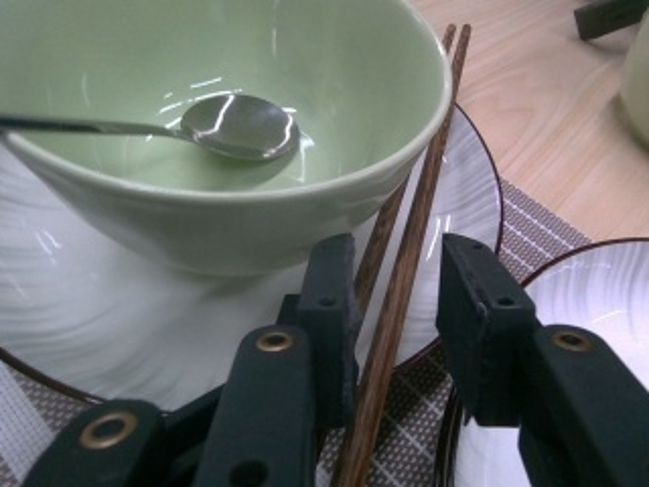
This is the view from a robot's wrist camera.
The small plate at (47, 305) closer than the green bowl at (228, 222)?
No
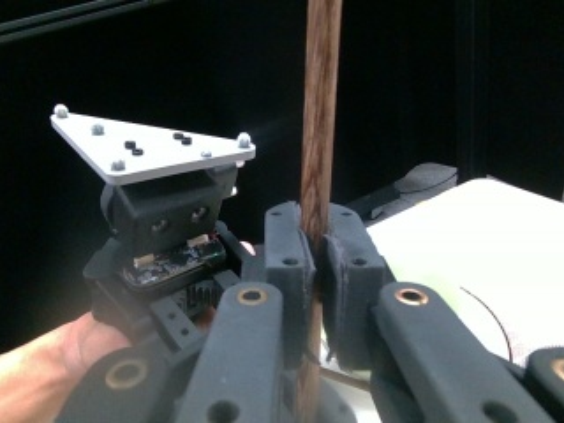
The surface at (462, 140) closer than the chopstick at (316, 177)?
No
